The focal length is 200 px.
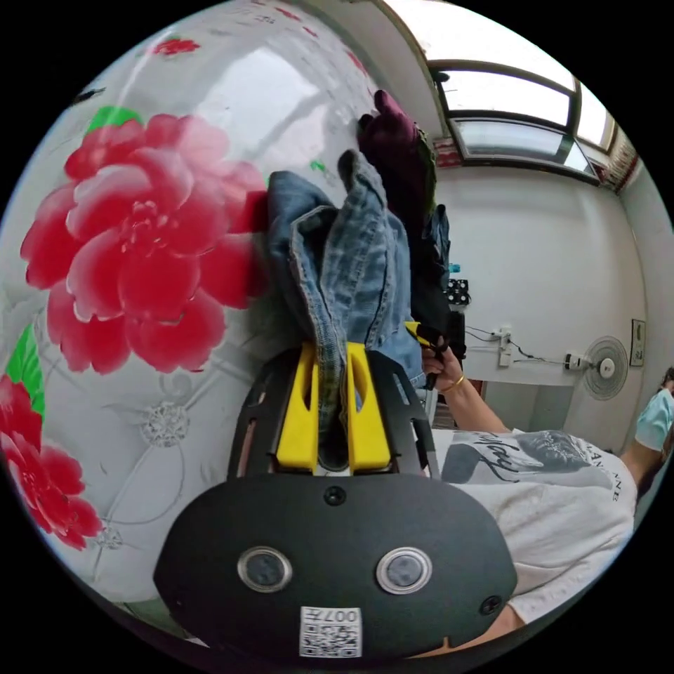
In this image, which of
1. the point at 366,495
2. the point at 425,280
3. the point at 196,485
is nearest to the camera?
the point at 366,495

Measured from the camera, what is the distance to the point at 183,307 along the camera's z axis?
0.11 metres

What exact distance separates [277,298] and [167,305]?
9.9 centimetres

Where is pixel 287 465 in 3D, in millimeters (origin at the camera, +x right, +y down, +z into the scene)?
(-18, 43, 61)

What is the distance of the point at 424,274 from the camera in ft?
2.56

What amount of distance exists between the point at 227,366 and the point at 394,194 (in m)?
0.63

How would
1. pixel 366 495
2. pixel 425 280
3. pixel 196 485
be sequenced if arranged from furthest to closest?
pixel 425 280, pixel 196 485, pixel 366 495

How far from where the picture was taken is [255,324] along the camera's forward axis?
0.16m

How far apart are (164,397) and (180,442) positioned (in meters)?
0.04

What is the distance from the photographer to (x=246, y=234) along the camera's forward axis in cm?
14.4

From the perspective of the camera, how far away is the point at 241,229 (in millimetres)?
140

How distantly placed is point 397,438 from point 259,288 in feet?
0.51

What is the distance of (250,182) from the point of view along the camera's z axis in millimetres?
137

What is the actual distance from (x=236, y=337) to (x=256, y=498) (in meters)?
0.13

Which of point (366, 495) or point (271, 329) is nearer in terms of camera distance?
point (366, 495)

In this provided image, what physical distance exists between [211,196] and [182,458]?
0.668 feet

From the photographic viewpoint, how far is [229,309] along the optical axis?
0.14 metres

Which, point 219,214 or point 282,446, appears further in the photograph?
point 219,214

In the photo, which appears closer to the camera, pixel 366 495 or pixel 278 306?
pixel 366 495

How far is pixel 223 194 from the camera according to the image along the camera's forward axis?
4.66 inches

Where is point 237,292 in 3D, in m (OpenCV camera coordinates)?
(-0.082, -0.042, 0.145)

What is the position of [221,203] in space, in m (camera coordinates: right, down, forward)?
(-0.096, -0.115, 0.119)
